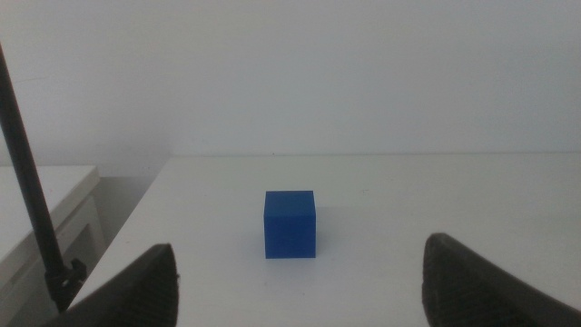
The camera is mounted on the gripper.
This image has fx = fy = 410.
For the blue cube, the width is 2.0 inches.
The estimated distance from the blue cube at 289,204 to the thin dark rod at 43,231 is 10.8 inches.
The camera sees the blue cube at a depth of 16.5 inches.
